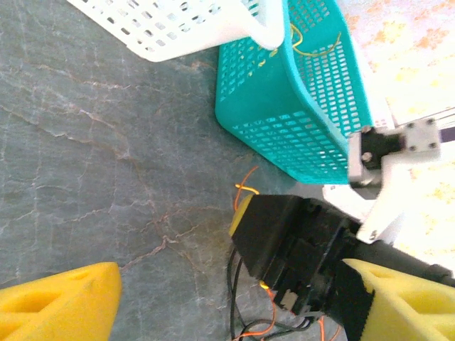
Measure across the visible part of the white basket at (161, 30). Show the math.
Actual span ≈ 12.7 cm
Edges: (108, 30), (284, 30)
Span in the image = 284 - 108 = 176 px
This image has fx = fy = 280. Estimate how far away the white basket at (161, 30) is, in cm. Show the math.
Depth = focal length · actual span / span in the image = 280 · 12.7 / 176 = 20.2 cm
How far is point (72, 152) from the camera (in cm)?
16.8
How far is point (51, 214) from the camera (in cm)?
14.9
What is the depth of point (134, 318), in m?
0.168
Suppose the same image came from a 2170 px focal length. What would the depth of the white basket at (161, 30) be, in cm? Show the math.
Depth = focal length · actual span / span in the image = 2170 · 12.7 / 176 = 156.6 cm
